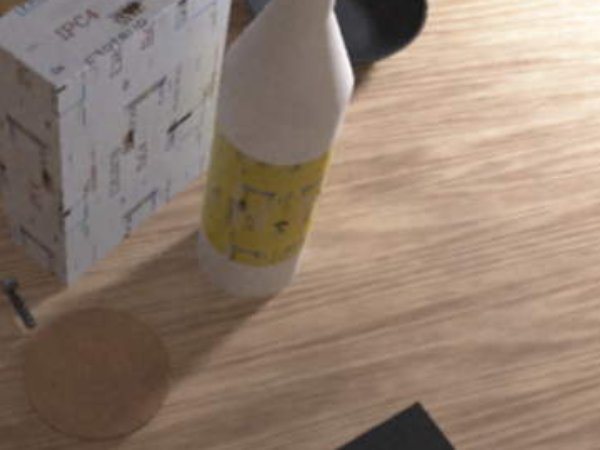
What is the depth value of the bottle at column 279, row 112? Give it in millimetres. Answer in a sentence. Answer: The estimated depth of the bottle at column 279, row 112 from the camera is 563 mm.
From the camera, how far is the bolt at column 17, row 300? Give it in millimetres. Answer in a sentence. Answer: In camera coordinates, the bolt at column 17, row 300 has a depth of 673 mm.
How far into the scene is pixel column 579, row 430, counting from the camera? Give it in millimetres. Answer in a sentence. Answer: Judging by eye, pixel column 579, row 430 is 698 mm from the camera.
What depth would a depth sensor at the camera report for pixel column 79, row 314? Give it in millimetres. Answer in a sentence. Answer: The distance between the lens and pixel column 79, row 314 is 681 mm.
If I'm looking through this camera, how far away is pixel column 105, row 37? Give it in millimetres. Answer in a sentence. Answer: The camera sees pixel column 105, row 37 at a depth of 561 mm.
